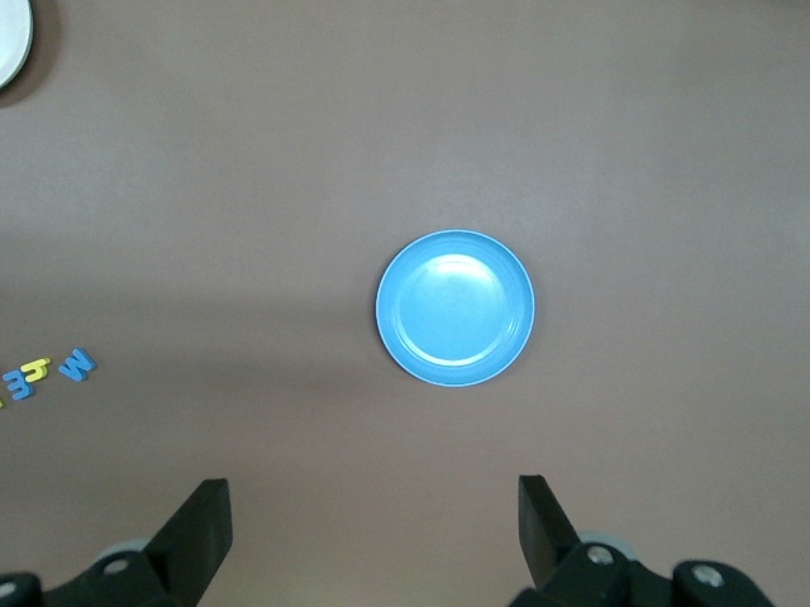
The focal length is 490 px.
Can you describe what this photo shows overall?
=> A round blue plate sits on a plain greyish-brown surface, with a few small blue and yellow characters at the left edge. Part of a white round object shows in the top left corner. Two dark gripper fingers reach in from the bottom.
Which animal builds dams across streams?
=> The beaver
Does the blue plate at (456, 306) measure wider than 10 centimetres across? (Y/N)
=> Y
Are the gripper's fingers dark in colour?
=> Yes, both of the gripper's fingers are black.
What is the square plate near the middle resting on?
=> The plate is round rather than square, and it rests on a plain greyish-brown surface.
